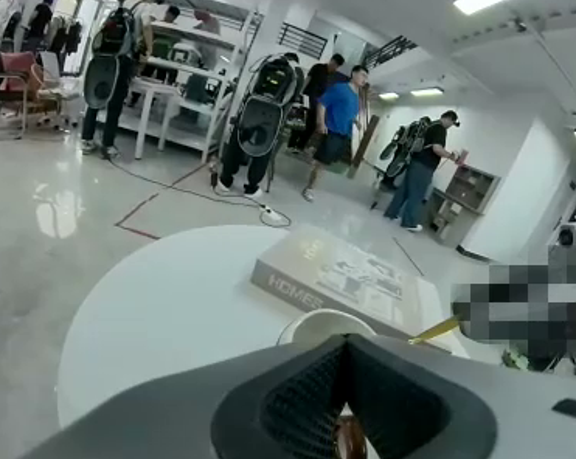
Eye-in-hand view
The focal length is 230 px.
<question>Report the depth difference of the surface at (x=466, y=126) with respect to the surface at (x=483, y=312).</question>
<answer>around 3.06 meters</answer>
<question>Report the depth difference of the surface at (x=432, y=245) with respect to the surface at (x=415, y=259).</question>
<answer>around 0.62 meters</answer>
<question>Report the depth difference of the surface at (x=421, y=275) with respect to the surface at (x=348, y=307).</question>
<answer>around 1.73 meters</answer>
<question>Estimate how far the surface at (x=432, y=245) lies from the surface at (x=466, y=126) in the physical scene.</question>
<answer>around 2.44 meters</answer>
